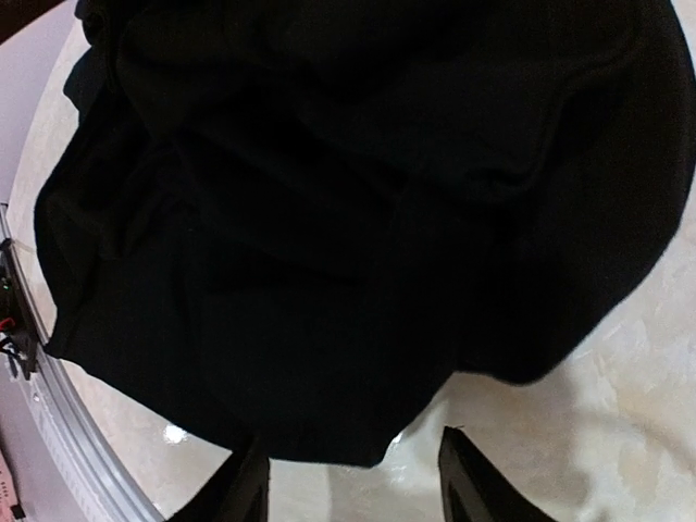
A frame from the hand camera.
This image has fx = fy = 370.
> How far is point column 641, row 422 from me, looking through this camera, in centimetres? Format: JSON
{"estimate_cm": 8.6}
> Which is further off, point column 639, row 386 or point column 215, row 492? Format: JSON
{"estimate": "point column 639, row 386"}
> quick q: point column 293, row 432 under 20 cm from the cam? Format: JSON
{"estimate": true}
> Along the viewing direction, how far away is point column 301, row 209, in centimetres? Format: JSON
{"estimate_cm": 11.8}
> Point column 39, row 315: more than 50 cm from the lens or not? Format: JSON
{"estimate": false}
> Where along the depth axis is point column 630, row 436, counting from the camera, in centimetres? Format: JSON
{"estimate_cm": 8.7}
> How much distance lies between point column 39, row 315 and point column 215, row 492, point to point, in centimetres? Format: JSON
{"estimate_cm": 35.5}
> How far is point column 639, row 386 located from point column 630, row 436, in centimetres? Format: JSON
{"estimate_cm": 1.7}
